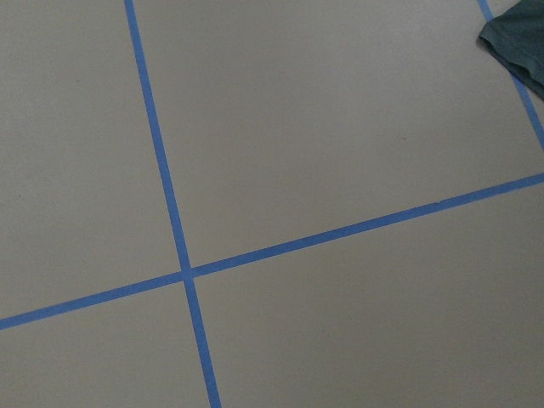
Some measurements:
From the lens, the spot at pixel (x=73, y=382) is about 15.3in away.
The spot at pixel (x=448, y=218) appears at a camera distance of 16.2in.
The direct distance between the spot at pixel (x=73, y=382) and the spot at pixel (x=90, y=164) works out to 8.8in.
The image puts the spot at pixel (x=294, y=348) at a depth of 15.3in.
Along the camera's viewing axis, the spot at pixel (x=509, y=283) is 15.6in out.
